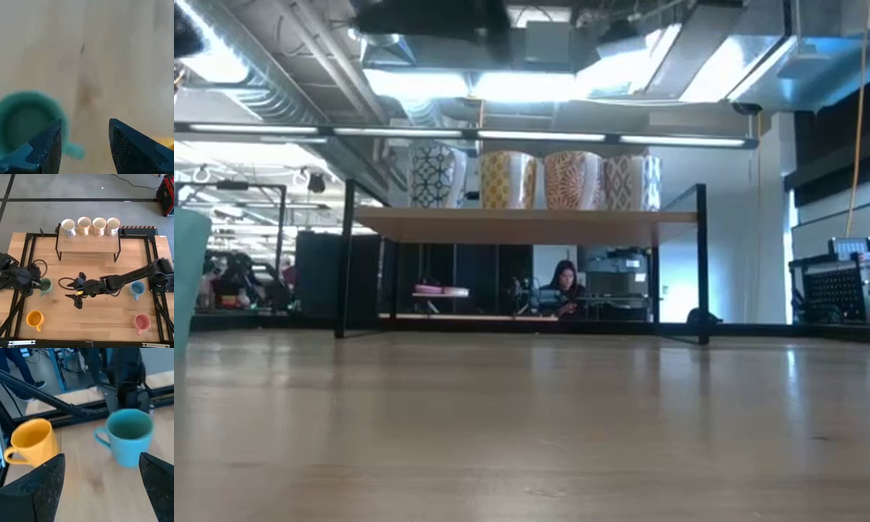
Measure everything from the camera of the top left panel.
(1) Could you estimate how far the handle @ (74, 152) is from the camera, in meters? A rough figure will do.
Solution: 0.30 meters
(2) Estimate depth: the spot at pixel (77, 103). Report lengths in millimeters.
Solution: 314 millimeters
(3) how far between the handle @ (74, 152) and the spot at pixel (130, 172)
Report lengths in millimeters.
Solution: 232 millimeters
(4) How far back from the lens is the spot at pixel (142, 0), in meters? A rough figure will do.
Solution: 0.40 meters
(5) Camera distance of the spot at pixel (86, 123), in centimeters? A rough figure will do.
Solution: 31 centimeters
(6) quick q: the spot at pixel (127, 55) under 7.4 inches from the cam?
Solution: no
